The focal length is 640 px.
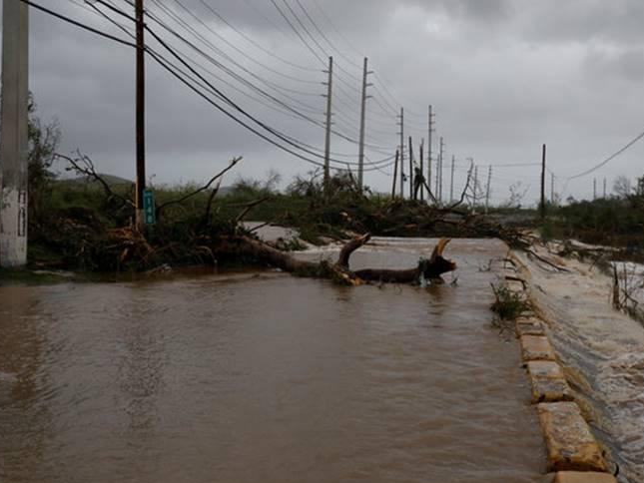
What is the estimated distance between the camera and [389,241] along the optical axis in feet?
69.2

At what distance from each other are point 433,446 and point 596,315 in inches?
302

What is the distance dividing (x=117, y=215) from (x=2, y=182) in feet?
13.4

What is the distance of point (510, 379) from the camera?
4874 millimetres

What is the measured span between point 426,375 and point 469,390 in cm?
43

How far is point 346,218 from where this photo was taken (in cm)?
2044

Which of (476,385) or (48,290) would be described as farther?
(48,290)

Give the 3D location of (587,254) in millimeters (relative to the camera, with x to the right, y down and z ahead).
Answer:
(8253, 420, 19604)

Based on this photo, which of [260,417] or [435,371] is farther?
[435,371]

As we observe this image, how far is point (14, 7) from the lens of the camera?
1096cm

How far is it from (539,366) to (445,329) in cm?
180

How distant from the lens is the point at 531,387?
4.63 metres

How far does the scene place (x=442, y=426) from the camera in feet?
12.5

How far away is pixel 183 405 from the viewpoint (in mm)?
4141

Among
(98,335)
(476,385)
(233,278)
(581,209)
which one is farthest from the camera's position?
(581,209)

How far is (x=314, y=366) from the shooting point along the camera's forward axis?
515 centimetres

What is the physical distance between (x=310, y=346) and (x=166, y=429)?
2.34 meters

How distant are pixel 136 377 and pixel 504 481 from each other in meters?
2.86

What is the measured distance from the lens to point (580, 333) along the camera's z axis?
8.76 metres

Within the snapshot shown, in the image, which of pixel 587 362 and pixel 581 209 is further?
pixel 581 209

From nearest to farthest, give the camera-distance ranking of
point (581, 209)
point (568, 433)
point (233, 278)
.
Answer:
point (568, 433)
point (233, 278)
point (581, 209)

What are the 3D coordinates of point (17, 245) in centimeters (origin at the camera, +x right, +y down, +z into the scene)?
(-518, 8, 1101)

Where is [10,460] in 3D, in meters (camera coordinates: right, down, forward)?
(-1.56, 1.10, 3.22)
